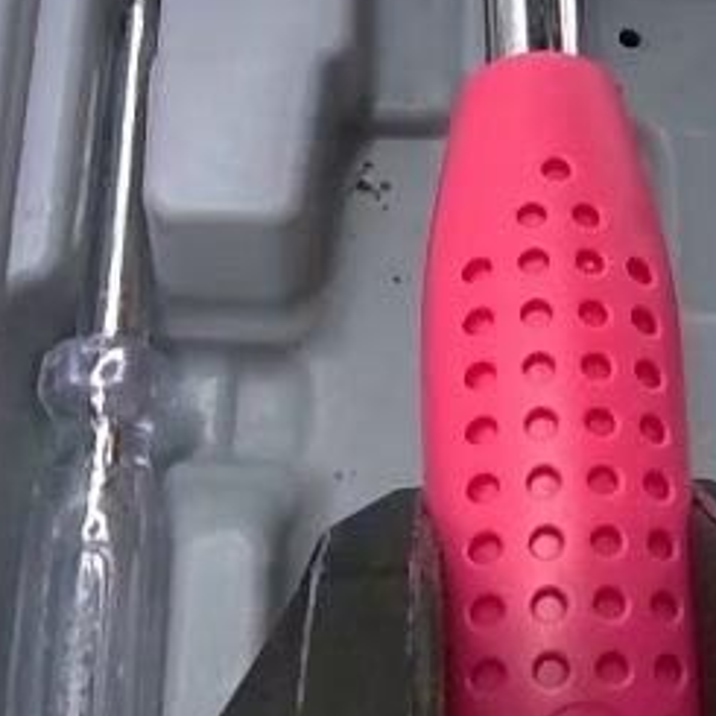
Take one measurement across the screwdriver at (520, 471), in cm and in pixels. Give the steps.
True size ≈ 2.1 cm
Edges: (424, 476), (687, 463)
Apparent size = sqrt((687 - 424)^2 + (476 - 463)^2) = 263 px
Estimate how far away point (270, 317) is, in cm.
11.4
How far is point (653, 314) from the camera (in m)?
0.099
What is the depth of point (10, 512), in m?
0.104
